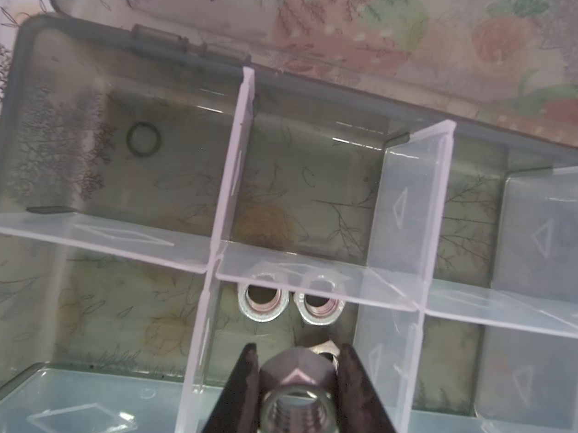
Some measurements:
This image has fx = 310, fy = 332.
How far from the tips of my gripper is the silver hex nut near (x=297, y=391)?
1.1 centimetres
